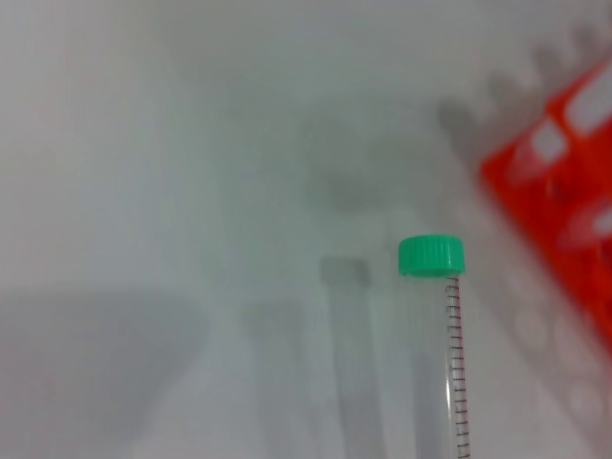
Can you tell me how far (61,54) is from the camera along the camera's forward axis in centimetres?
22.8

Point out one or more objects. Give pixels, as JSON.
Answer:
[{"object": "cap", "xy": [431, 255]}, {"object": "graduated tube", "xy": [453, 374]}]

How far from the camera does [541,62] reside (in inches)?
12.41

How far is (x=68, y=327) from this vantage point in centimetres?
18.9

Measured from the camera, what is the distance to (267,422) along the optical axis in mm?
198

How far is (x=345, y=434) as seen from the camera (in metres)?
0.205

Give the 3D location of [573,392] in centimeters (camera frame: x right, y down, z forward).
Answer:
(10.8, 6.6, 24.4)

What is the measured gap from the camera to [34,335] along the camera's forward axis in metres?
0.185

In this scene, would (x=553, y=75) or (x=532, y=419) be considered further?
(x=553, y=75)

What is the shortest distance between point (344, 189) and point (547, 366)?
109 millimetres

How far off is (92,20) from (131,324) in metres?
0.126

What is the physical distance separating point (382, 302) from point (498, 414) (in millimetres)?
61

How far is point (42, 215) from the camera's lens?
201 mm

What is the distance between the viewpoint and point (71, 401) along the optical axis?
0.181 m

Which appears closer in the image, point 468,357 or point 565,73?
point 468,357

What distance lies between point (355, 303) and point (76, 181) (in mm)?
111

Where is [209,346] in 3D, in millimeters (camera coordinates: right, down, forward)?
(-33, 40, 201)

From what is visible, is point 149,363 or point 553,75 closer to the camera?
point 149,363
